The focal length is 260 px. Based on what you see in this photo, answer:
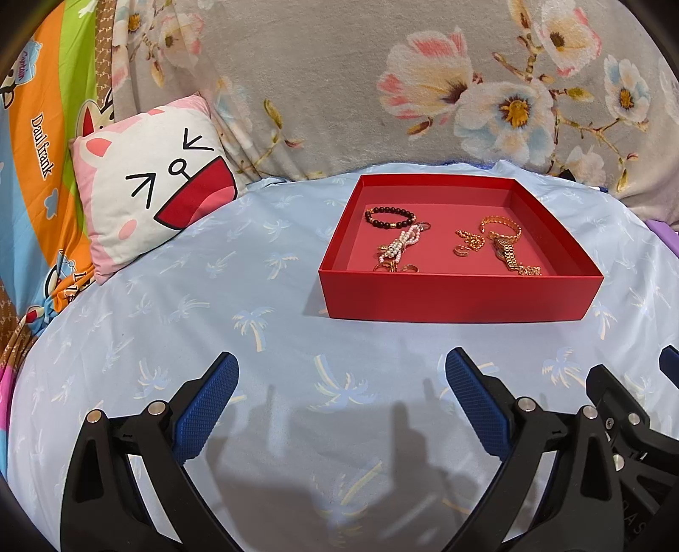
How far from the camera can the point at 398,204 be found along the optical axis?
0.374m

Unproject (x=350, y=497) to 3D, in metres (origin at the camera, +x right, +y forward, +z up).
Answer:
(0.006, 0.100, -0.116)

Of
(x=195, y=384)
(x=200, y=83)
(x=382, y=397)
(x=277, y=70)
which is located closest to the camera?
(x=195, y=384)

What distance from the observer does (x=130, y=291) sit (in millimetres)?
288

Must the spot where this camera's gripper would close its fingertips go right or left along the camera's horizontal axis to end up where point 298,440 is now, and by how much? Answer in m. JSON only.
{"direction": "left", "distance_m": 0.025}

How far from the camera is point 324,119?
0.444m

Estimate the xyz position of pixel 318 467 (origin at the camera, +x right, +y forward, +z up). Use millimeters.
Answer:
(-12, 116, -106)

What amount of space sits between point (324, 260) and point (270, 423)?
0.399ft

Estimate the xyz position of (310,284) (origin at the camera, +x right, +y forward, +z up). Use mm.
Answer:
(-29, 254, -9)

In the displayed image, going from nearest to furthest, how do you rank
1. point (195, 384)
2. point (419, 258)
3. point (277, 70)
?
1. point (195, 384)
2. point (419, 258)
3. point (277, 70)

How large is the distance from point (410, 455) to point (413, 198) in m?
0.337

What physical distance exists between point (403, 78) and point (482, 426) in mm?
494

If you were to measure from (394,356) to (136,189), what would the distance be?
47.7cm

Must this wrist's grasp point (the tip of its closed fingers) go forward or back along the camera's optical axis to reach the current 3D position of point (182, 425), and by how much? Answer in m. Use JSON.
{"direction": "back", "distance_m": 0.076}

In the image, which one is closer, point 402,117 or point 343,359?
point 343,359

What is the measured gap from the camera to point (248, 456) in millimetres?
122

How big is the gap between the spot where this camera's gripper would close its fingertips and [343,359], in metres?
0.054

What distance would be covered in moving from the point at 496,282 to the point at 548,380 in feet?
0.277

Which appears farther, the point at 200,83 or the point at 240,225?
the point at 200,83

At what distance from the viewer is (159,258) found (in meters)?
0.359

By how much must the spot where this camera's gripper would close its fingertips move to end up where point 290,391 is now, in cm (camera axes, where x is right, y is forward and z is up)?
(-3.3, 3.0, -4.3)

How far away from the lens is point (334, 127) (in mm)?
454

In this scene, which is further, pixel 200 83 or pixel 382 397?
pixel 200 83

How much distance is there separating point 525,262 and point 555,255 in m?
0.039

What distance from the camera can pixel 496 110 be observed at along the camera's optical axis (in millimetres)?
344

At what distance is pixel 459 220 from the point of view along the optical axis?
32.0 cm

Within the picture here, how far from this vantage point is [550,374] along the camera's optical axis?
0.433ft
